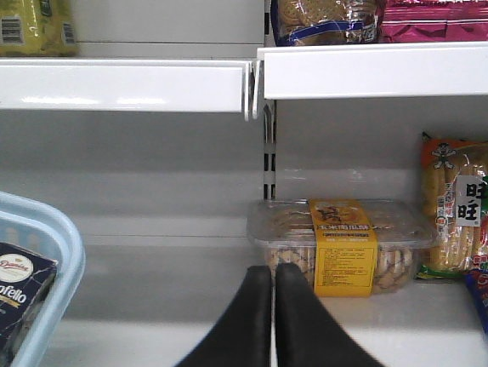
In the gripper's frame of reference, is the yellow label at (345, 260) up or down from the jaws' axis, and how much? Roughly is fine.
Go 8 in down.
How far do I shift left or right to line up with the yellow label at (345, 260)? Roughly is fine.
4 in to the right, more or less.
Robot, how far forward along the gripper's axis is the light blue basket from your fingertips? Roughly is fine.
About 8 in.
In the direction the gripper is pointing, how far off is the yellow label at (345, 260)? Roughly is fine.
Roughly 14 in.
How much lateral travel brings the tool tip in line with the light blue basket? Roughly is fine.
Around 7 in to the left.
